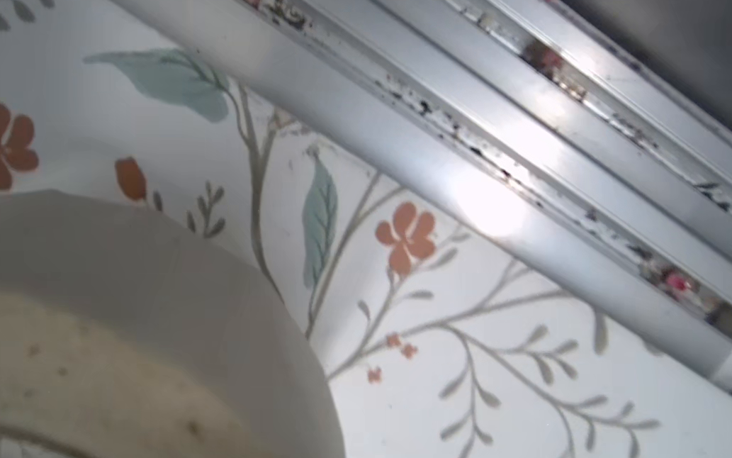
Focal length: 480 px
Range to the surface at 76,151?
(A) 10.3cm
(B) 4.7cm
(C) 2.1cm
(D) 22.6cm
(A) 10.3cm
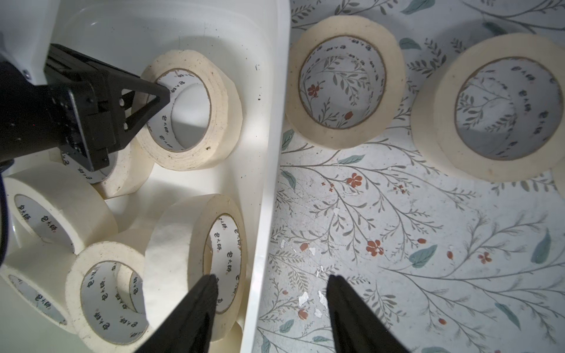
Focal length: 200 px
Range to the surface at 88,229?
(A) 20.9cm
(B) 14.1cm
(A) 20.9cm
